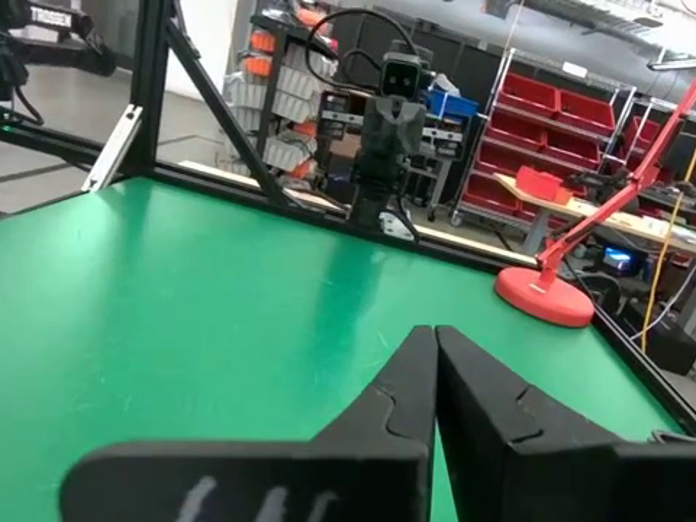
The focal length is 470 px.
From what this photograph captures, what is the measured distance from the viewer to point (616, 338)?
23.45 inches

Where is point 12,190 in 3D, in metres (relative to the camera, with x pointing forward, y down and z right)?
(2.658, -0.376, -1.789)

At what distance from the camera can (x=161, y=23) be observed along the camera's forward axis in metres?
0.679

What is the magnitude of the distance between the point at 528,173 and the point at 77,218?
2204mm

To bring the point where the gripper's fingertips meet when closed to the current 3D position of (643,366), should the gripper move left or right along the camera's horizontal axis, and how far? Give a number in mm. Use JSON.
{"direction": "right", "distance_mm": 332}

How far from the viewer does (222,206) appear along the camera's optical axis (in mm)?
717

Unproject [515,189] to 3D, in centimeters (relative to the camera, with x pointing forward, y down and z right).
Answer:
(236.5, -36.9, 86.1)

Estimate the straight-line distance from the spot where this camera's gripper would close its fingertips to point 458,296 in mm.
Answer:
538

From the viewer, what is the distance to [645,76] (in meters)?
4.212

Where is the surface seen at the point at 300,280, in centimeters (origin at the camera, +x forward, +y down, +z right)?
(54.7, 2.2, -5.3)

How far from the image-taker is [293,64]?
100.35 inches

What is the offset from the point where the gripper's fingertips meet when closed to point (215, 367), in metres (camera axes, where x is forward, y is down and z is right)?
(0.258, 0.061, -0.119)

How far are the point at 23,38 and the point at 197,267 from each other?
1.761 ft

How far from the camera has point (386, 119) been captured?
53.2cm

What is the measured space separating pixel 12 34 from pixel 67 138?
156 mm

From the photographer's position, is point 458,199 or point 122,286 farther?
point 458,199

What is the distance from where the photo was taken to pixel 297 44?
253.9 cm

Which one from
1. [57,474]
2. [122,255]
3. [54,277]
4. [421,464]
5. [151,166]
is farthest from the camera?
[151,166]

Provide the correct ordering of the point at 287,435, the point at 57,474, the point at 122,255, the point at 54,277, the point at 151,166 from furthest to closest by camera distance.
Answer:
1. the point at 151,166
2. the point at 122,255
3. the point at 54,277
4. the point at 287,435
5. the point at 57,474

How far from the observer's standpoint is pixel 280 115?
262.2 centimetres

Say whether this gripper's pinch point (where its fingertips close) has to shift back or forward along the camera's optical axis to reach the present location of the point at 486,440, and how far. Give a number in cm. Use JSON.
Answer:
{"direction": "back", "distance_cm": 4.3}

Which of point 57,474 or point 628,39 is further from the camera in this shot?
point 628,39

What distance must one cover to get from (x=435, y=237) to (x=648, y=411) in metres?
0.415

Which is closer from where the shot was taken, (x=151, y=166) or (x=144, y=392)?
(x=144, y=392)

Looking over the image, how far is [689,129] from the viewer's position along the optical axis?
342.7 cm

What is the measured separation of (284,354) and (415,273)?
0.306 metres

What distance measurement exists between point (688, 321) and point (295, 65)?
9.183ft
